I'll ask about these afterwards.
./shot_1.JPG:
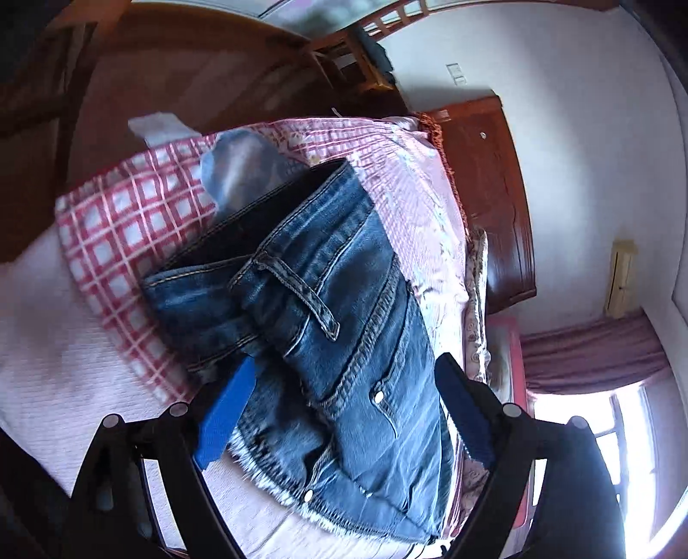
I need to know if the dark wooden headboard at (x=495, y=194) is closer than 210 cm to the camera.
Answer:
Yep.
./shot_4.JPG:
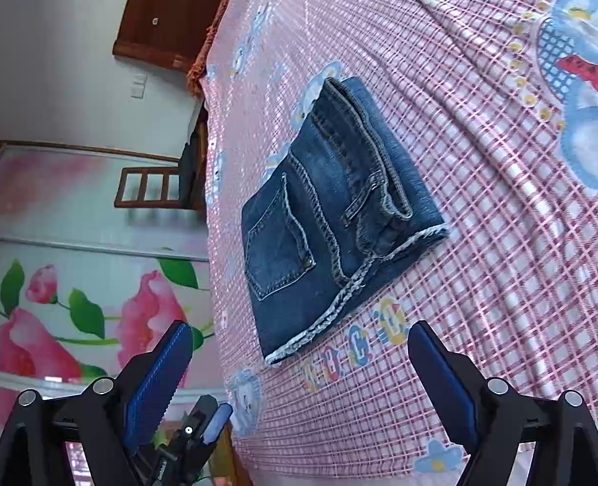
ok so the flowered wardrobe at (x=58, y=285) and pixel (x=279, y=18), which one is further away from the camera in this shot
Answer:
The flowered wardrobe at (x=58, y=285).
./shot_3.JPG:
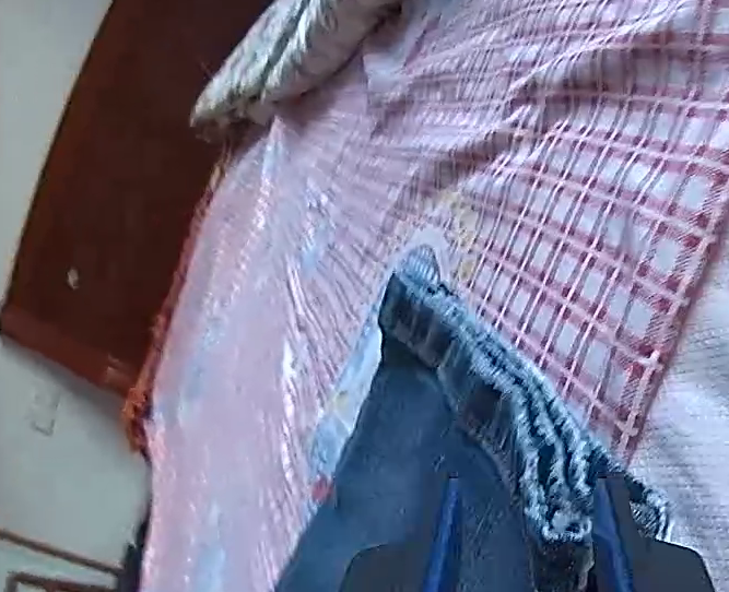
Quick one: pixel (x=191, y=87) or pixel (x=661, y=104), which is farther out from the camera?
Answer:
Pixel (x=191, y=87).
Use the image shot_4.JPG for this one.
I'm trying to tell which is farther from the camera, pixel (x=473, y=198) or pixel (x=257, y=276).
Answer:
Pixel (x=257, y=276).
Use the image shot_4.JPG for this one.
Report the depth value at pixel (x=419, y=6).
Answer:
22 cm.
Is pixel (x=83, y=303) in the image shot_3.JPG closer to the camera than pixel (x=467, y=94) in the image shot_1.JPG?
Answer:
Nope.
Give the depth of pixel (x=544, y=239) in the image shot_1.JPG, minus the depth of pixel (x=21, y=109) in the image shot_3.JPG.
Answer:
-31 cm.
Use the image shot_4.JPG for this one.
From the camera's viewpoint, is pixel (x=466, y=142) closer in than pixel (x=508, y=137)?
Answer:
Nope.
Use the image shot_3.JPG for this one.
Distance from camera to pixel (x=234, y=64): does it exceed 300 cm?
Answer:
Nope.
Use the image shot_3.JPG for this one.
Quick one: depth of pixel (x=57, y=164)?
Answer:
196 cm.
